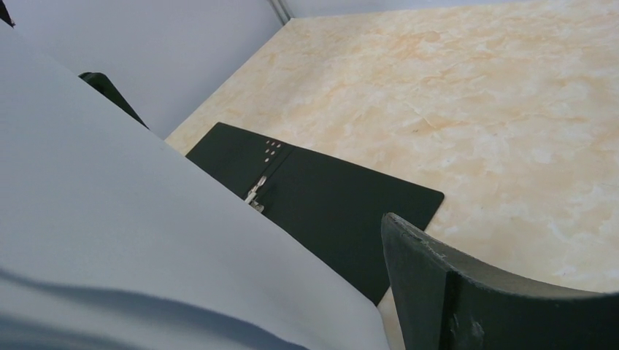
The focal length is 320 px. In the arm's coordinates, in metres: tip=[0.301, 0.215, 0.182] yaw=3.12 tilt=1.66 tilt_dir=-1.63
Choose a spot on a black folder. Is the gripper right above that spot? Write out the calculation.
Black folder: pixel (325, 197)
Going straight down, the gripper lands at: (394, 335)
Offset right in the image ≈ -0.051 m
Offset up in the image ≈ 0.166 m
Image right, in the arm's axes = (cos(yaw), sin(yaw)) = (cos(3.12), sin(3.12)) = (-1.000, 0.022)
Image up, in the arm's axes = (-sin(yaw), cos(yaw)) = (-0.022, -1.000)
Move = offset right × image right + offset up × image up = -0.051 × (-1.000, 0.022) + 0.166 × (-0.022, -1.000) = (0.047, -0.167) m
New position = tip + move = (0.301, 0.215) + (0.047, -0.167) = (0.348, 0.048) m
Distance to move = √(0.047² + (-0.167)²) = 0.173 m
Lined up (within 0.02 m)? 0.173 ≥ 0.02, so no
